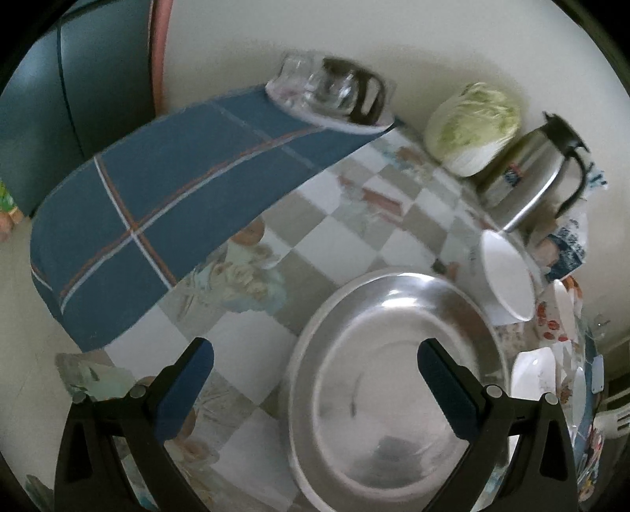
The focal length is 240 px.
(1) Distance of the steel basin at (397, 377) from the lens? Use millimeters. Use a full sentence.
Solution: The z-distance from the camera to the steel basin at (397, 377) is 189 millimeters.
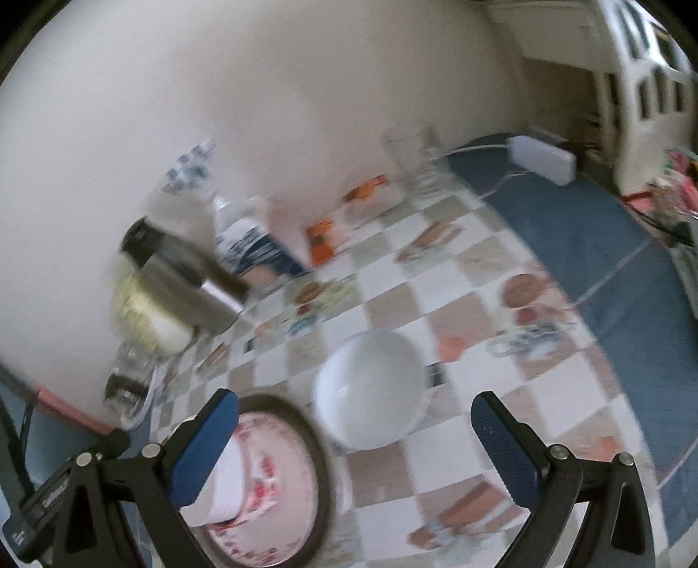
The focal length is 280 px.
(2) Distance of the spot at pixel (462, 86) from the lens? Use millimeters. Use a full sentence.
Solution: The z-distance from the camera to the spot at pixel (462, 86) is 398 millimeters.
